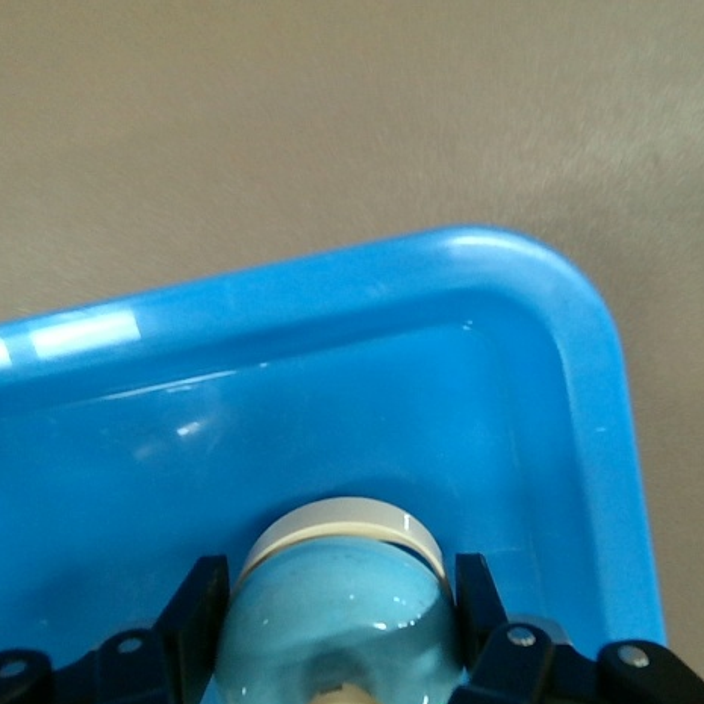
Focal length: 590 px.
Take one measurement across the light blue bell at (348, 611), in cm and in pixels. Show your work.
Actual span ≈ 5.3 cm
Endpoints: (227, 611), (454, 611)
Span in pixels = 454 - 227 = 227 px
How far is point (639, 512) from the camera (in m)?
0.138
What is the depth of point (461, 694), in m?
0.089
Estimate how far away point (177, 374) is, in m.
0.160
